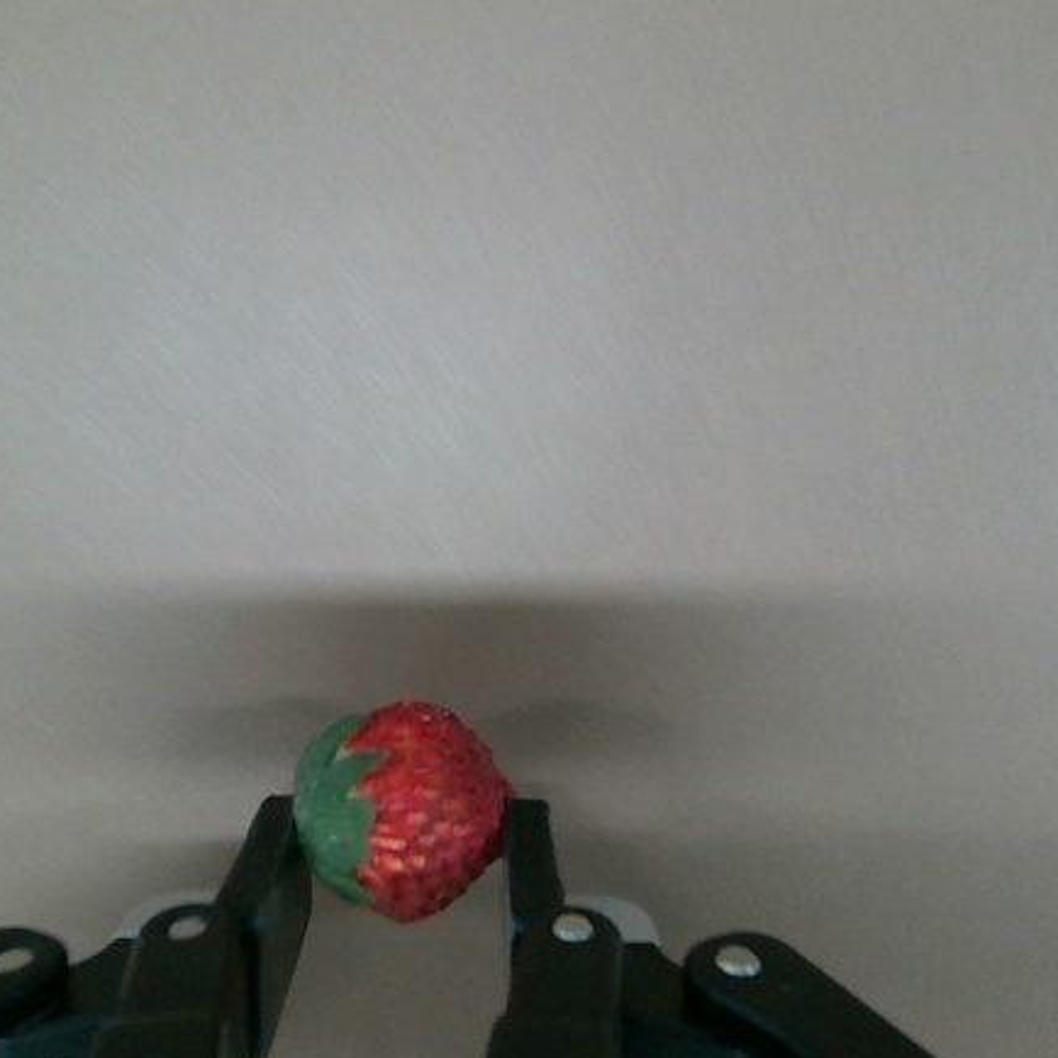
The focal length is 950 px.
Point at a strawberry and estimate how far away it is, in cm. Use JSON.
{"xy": [405, 810], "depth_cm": 13.7}
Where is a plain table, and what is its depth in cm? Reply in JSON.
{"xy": [457, 269], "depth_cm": 17.3}
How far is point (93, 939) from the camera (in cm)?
17.2
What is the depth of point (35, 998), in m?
0.105
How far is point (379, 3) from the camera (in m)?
0.173
